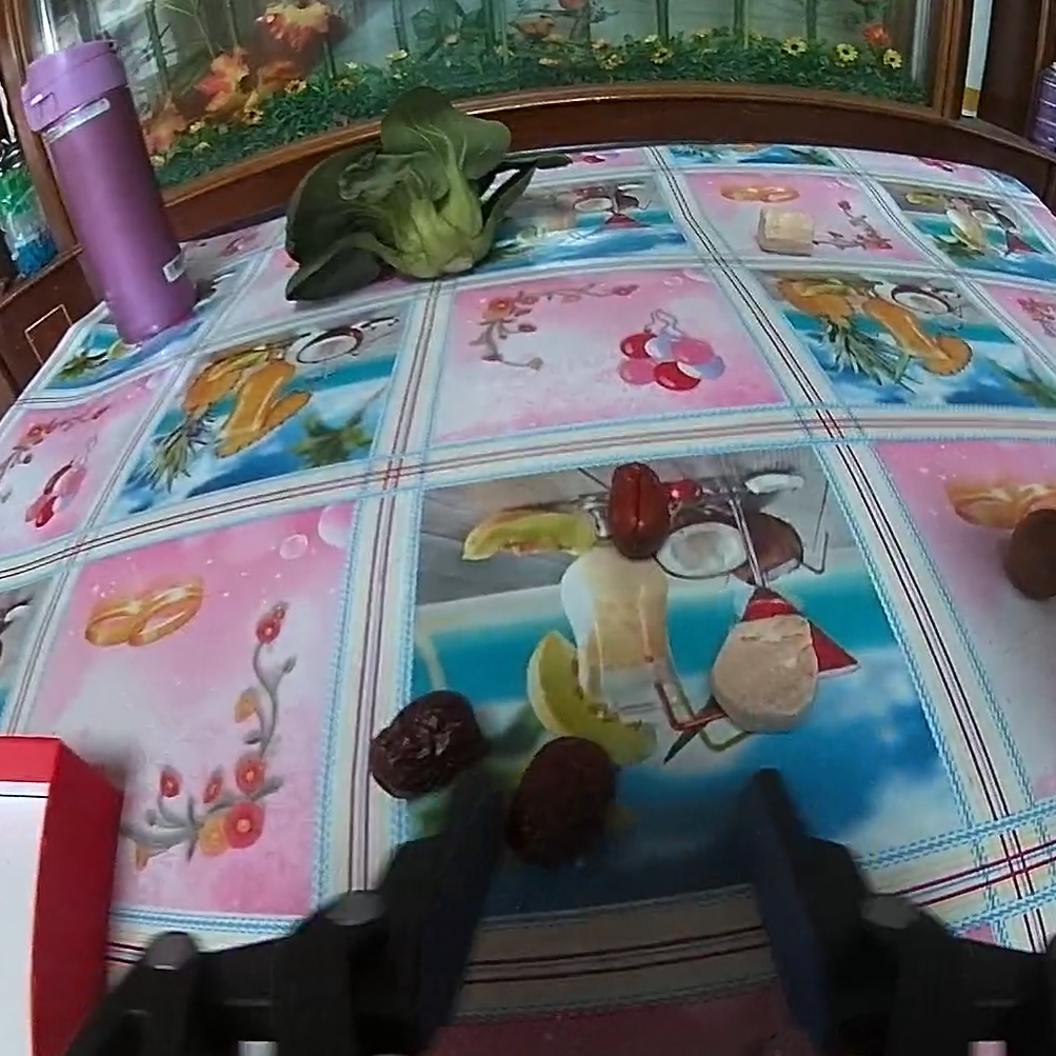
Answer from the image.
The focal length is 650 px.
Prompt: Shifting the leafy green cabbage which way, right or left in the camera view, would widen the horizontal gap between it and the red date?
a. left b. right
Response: a

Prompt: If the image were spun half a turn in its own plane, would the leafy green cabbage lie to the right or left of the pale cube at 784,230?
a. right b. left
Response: a

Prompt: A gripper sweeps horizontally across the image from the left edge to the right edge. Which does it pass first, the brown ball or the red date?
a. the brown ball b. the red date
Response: b

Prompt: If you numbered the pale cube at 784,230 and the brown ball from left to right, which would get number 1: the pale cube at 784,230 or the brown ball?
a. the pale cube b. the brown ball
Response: a

